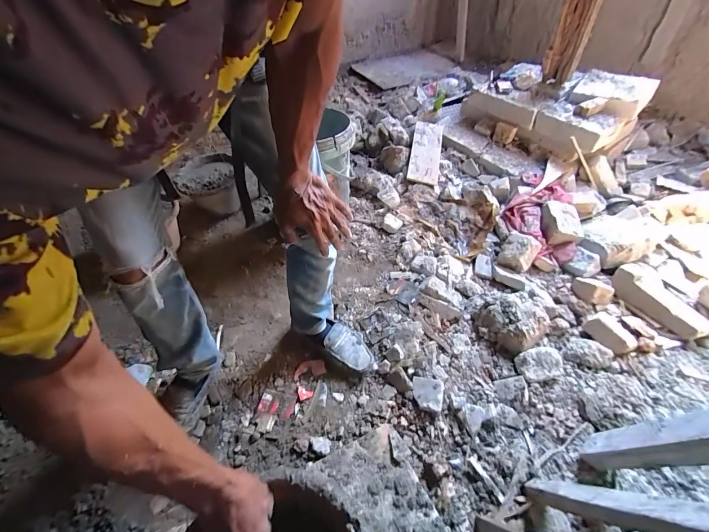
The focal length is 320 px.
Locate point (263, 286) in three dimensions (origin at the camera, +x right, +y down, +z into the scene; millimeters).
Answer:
(-304, 67, 1060)

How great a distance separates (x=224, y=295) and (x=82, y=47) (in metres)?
0.978

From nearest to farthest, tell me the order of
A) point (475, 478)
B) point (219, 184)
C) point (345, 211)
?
point (345, 211), point (475, 478), point (219, 184)

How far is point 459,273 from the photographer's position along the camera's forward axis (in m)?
1.066

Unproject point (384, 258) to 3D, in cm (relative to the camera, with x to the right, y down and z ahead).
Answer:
(10.5, -2.4, 110.0)

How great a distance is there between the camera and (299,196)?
1.728ft

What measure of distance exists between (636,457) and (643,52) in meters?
2.143

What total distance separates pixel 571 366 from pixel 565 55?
4.173ft

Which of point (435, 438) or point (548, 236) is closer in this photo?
point (435, 438)

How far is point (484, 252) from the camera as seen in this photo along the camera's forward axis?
1120 millimetres

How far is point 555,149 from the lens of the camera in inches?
53.08

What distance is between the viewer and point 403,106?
1.818 metres

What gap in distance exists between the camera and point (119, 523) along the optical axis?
636mm

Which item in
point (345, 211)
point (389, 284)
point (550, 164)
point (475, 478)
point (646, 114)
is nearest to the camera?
point (345, 211)

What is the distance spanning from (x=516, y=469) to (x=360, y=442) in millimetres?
341

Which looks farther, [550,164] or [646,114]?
[646,114]

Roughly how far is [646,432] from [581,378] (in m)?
0.289

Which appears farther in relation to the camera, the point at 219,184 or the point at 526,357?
the point at 219,184

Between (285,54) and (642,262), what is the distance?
1.294 metres

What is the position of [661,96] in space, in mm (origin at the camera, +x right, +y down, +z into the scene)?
(1638, -905, 1689)

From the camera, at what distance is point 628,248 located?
3.438 feet

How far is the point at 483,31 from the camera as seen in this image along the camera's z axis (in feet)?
7.377

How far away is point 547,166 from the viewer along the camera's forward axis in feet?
4.429
